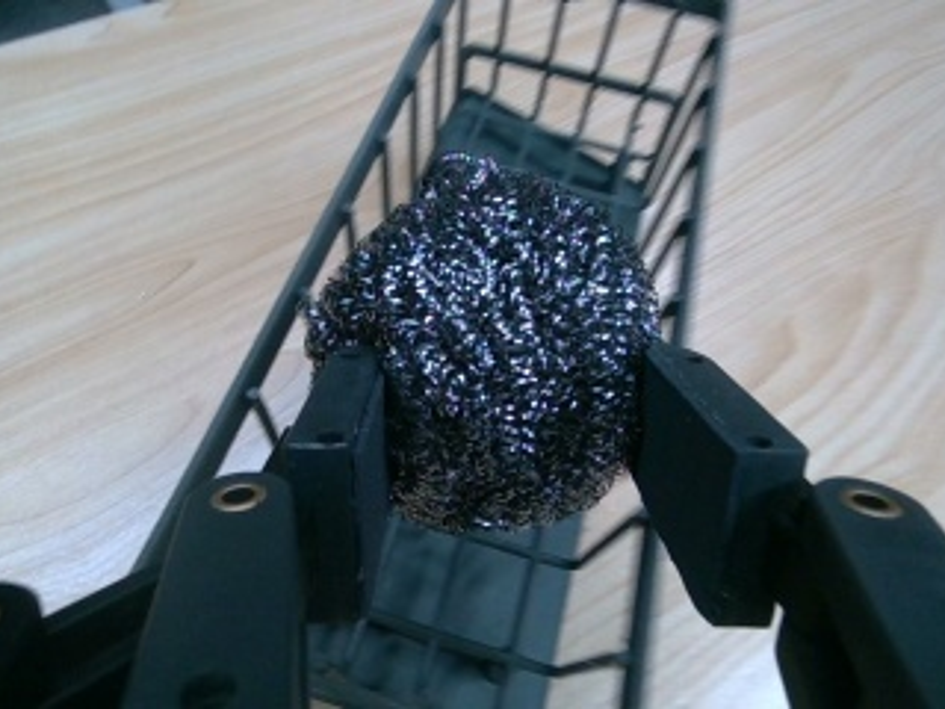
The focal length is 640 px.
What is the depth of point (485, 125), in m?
0.261
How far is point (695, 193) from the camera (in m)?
0.169
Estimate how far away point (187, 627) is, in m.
0.051
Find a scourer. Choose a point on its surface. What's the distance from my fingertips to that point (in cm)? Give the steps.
Where the fingertips would meet: at (506, 397), depth ≈ 11.4 cm
Scourer: at (491, 288), depth ≈ 9.5 cm
Forward = object depth - fingertip depth = 9.5 - 11.4 = -1.9 cm
Right of the fingertips ≈ -0.4 cm
Down from the fingertips ≈ -1.7 cm
Total distance = √(forward² + right² + down²) = √((-1.9)² + (-0.4)² + (-1.7)²) = 2.6 cm
